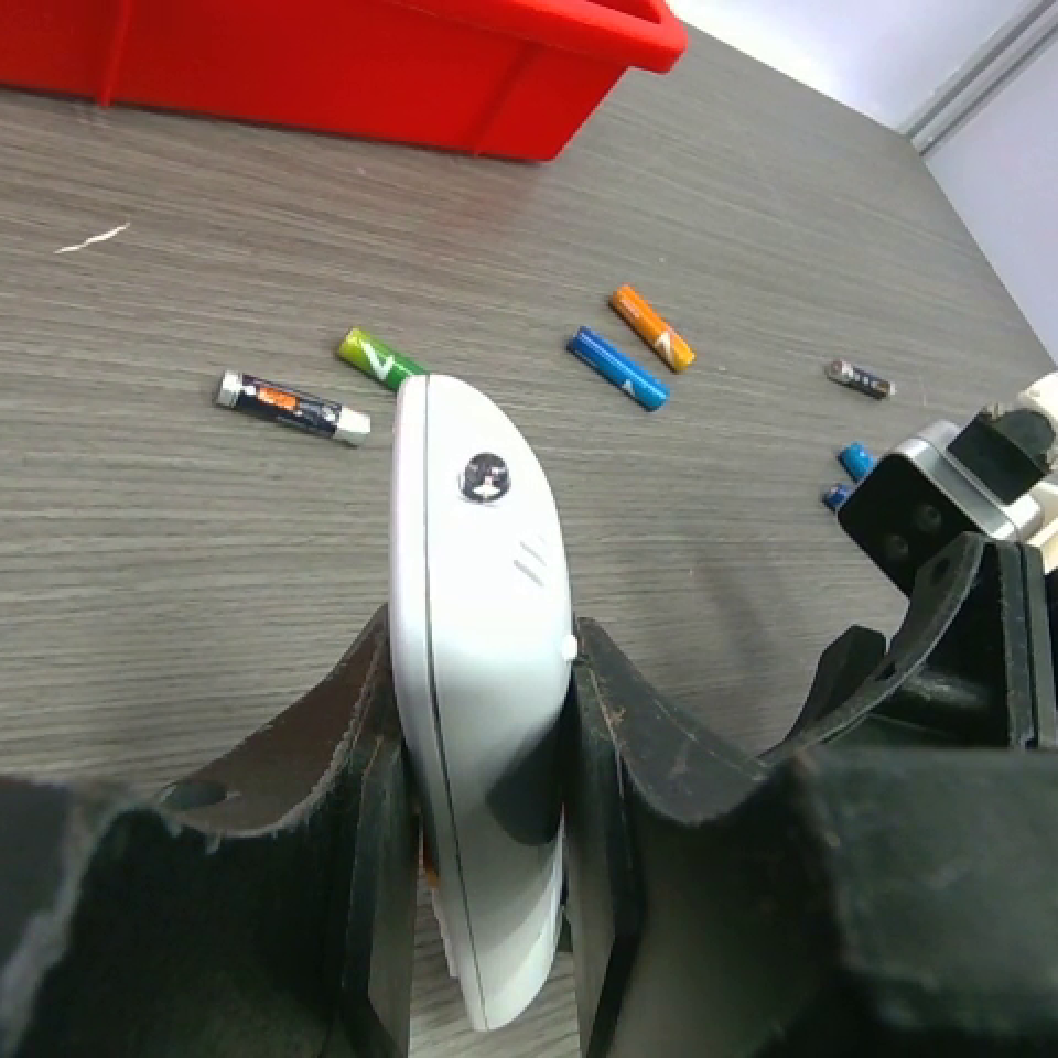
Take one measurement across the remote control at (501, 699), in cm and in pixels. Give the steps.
Actual size: about 2.0 cm
Edges: (394, 706), (566, 695)
Size in pixels = sqrt((566 - 394)^2 + (706 - 695)^2) = 172 px
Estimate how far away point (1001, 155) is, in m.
0.722
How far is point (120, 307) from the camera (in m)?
0.232
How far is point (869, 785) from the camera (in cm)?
3.5
